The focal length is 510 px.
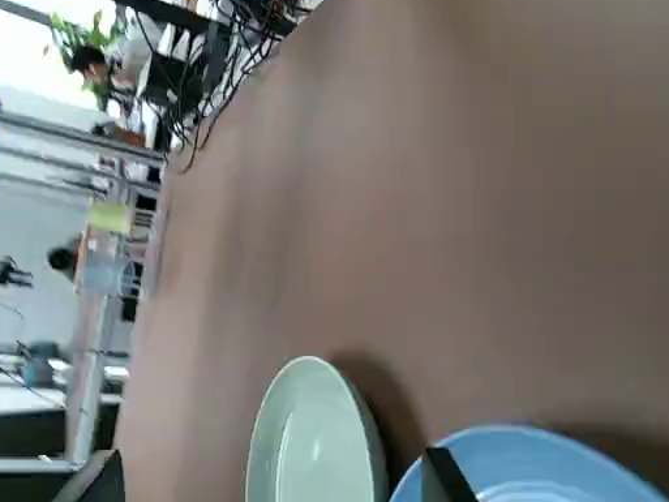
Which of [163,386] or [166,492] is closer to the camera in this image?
[166,492]

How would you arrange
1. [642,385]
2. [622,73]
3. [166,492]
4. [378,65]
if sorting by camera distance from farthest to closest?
[166,492]
[378,65]
[622,73]
[642,385]

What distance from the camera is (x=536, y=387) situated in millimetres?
235

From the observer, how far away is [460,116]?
0.324m

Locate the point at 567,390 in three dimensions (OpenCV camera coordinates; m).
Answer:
(0.101, 0.061, 0.221)

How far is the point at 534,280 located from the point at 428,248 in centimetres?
8.6

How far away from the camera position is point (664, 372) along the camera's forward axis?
0.190 m

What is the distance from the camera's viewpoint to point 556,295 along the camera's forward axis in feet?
0.777

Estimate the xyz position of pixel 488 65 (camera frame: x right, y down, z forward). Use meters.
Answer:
(0.091, -0.110, 0.311)

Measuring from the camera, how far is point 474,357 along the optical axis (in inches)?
10.75

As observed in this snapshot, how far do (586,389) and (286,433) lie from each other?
27.0 centimetres

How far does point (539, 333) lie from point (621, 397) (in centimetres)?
4.7

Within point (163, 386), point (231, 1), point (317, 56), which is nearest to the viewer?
point (317, 56)

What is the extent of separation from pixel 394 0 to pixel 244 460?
463 mm

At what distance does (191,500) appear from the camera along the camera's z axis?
0.660m

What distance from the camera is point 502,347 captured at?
25.7cm

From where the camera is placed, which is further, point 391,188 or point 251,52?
point 251,52

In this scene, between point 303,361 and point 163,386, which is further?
point 163,386

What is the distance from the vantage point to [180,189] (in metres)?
1.187

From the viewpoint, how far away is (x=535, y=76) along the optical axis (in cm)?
27.6

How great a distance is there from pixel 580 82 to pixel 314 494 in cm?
32.1

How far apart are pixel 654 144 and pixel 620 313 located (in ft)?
0.229

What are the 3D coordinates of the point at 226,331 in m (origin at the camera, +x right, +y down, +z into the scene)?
(-0.144, 0.108, 0.661)
